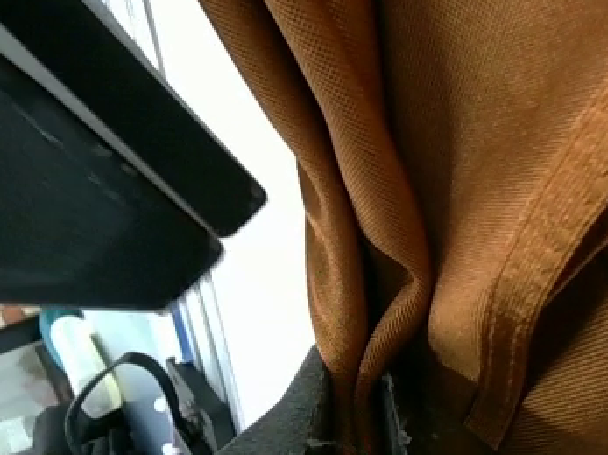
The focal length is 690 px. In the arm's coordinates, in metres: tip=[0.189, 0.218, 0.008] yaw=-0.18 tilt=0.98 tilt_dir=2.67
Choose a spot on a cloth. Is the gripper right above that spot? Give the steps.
Cloth: at (600, 100)
Going straight down, the gripper lands at: (376, 351)
Offset right in the image ≈ 0.042 m
Offset up in the image ≈ 0.071 m
Image right, in the arm's axes = (cos(yaw), sin(yaw)) = (cos(-0.18), sin(-0.18)) = (0.984, -0.179)
Image up, in the arm's axes = (-sin(yaw), cos(yaw)) = (0.179, 0.984)
Move = offset right × image right + offset up × image up = 0.042 × (0.984, -0.179) + 0.071 × (0.179, 0.984) = (0.054, 0.062) m
Target = tip + move = (0.189, 0.218) + (0.054, 0.062) = (0.243, 0.280) m
Distance to move = √(0.054² + 0.062²) = 0.082 m
Lined up (within 0.02 m)? 0.082 ≥ 0.02, so no
